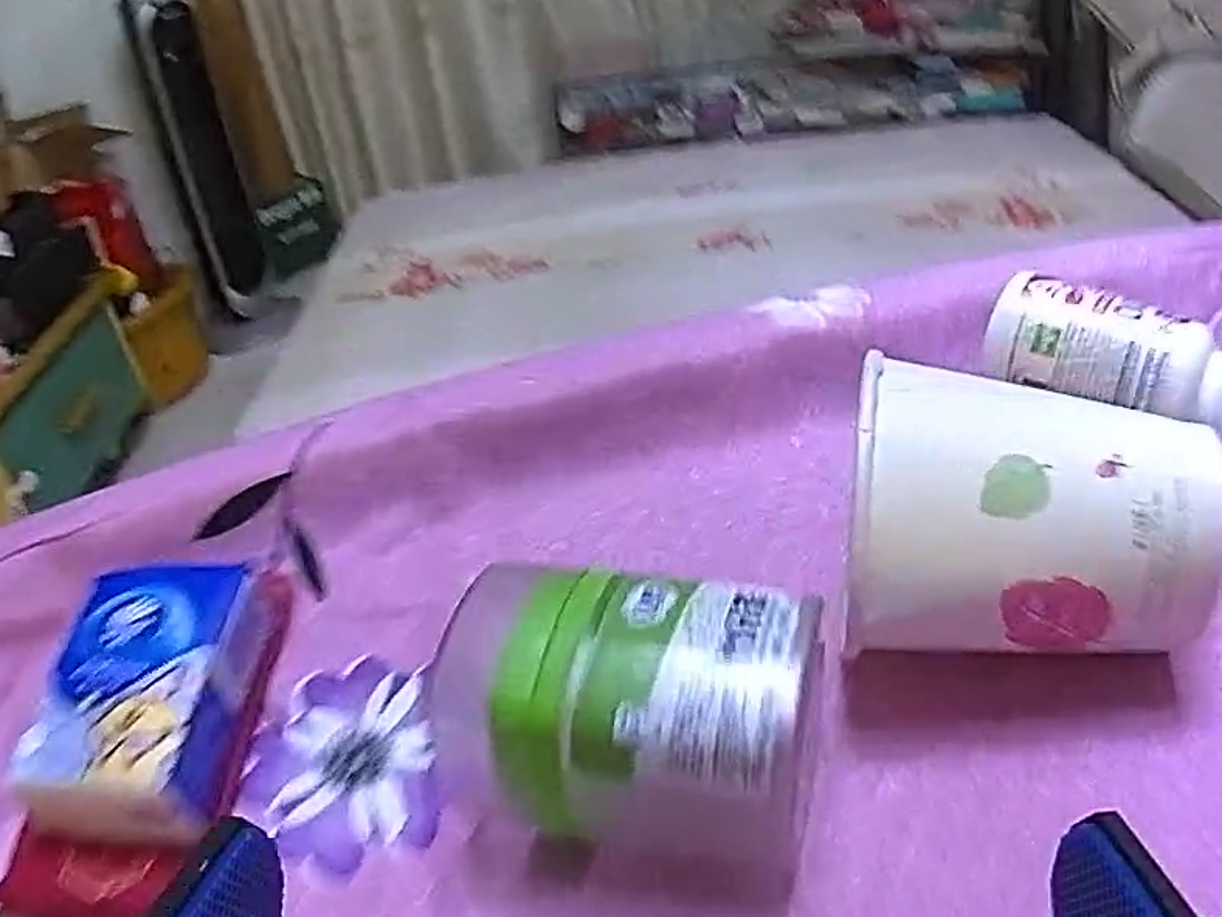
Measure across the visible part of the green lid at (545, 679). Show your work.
True size ≈ 4.7 cm
Opposite edges: (531, 820), (556, 570)
Size in the image = sqrt((556 - 531)^2 + (820 - 570)^2) = 251 px
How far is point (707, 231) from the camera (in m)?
1.747
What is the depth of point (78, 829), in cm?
18.9
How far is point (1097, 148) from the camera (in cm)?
192.9
